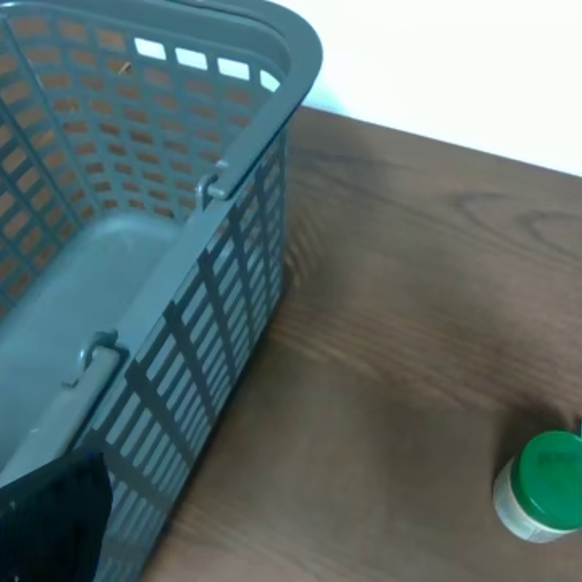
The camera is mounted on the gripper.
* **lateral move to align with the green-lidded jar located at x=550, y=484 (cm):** 14.0 right
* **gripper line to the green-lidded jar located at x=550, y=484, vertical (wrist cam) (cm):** 21.6 down
